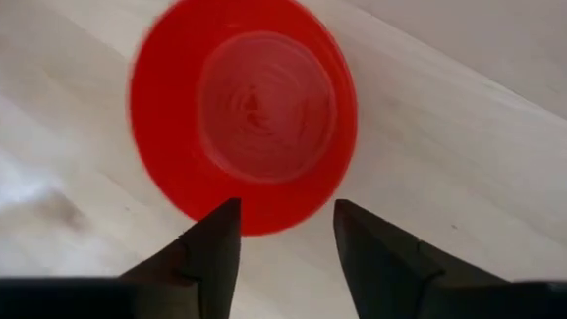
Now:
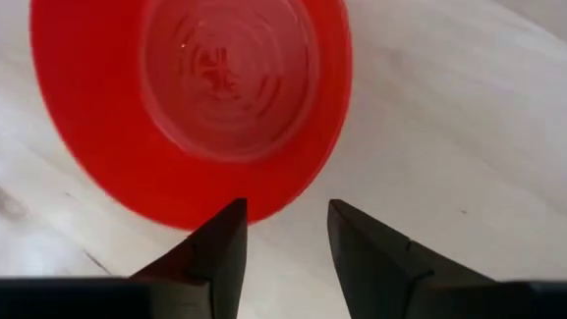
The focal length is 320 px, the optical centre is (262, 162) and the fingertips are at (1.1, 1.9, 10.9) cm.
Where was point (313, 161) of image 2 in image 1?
[328, 184]
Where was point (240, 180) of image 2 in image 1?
[268, 197]
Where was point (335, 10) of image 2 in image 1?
[343, 71]
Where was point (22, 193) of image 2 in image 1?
[88, 208]
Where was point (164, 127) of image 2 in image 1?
[214, 154]
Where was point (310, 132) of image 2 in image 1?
[328, 161]
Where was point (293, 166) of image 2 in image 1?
[313, 186]
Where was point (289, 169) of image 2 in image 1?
[310, 188]
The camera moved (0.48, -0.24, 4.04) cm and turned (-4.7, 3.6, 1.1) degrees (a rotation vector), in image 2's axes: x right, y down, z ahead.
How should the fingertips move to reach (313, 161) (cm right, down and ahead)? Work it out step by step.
Match in image 1: (328, 184)
Lens distortion: small
With the camera's turn undone = (328, 184) rotated by (4.7, -3.6, -1.1) degrees = (307, 157)
Shift in x = 307 − 313 = -6 px, too small to triangulate
Depth ≈ 12.8 cm
Right of the camera = (x − centre x) × depth ÷ focal length = (313 − 262) × 12.8 ÷ 320 = 2.0 cm
Down from the camera = (y − centre y) × depth ÷ focal length = (161 − 162) × 12.8 ÷ 320 = 0.0 cm
Offset = (right, down, depth) − fingertips = (2.0, 0.0, 12.8) − (1.1, 1.9, 10.9) = (0.9, -1.9, 1.9) cm
Between the fingers? no
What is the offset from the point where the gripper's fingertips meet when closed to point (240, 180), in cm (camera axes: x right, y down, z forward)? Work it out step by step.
Match in image 1: (268, 197)
Lens distortion: small
With the camera's turn undone = (268, 197) rotated by (4.7, -3.6, -1.1) degrees = (248, 171)
Shift in y = 171 − 180 = -9 px, too small to triangulate
Depth ≈ 15.2 cm
Right of the camera = (x − centre x) × depth ÷ focal length = (240 − 262) × 15.2 ÷ 320 = -1.0 cm
Down from the camera = (y − centre y) × depth ÷ focal length = (180 − 162) × 15.2 ÷ 320 = 0.9 cm
Offset = (right, down, depth) − fingertips = (-1.0, 0.9, 15.2) − (1.1, 1.9, 10.9) = (-2.1, -1.0, 4.3) cm
Between the fingers? no
